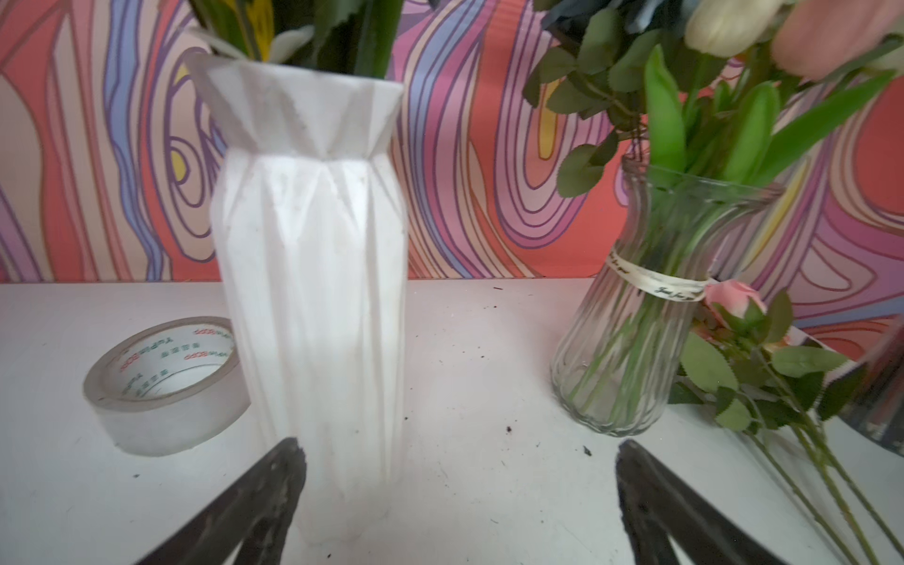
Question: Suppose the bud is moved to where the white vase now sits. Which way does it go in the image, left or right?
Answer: left

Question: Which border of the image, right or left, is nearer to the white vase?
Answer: left

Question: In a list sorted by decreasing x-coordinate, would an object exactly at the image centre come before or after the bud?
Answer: after

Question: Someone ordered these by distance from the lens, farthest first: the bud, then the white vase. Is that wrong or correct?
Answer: correct

